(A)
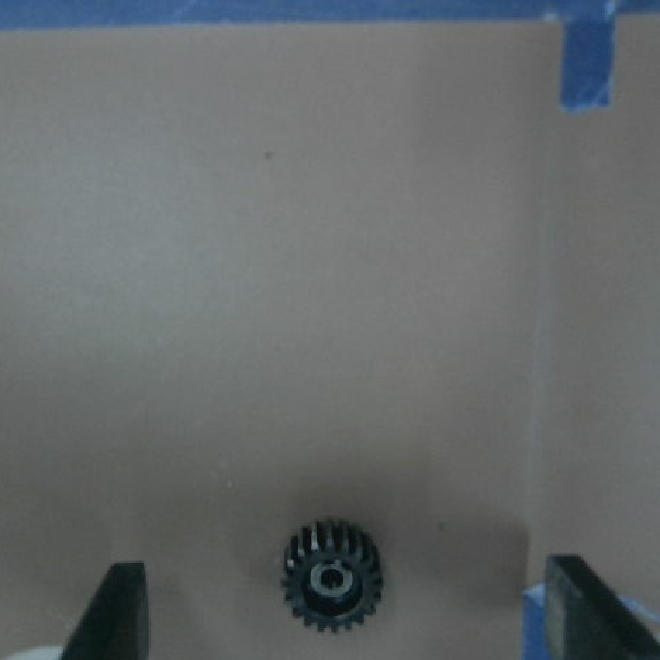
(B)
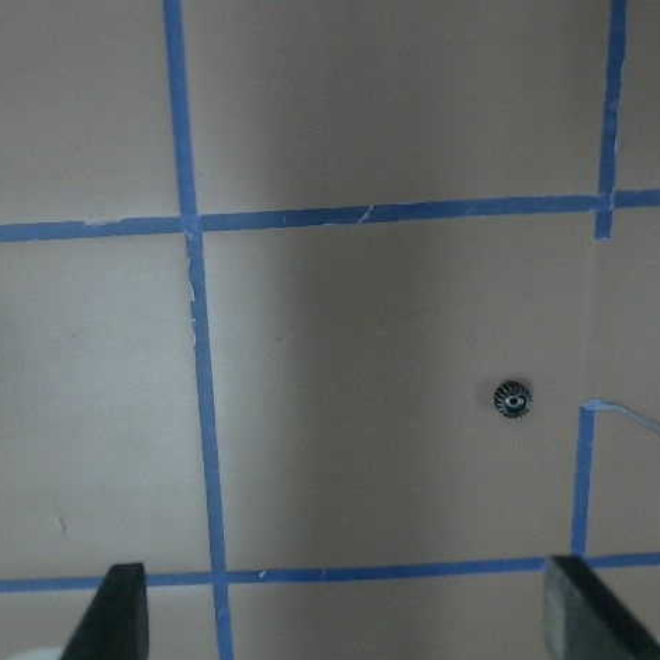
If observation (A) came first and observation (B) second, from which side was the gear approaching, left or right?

Left

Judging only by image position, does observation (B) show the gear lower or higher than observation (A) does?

Higher

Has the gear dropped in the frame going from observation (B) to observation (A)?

Yes

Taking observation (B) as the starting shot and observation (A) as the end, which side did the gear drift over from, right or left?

Right

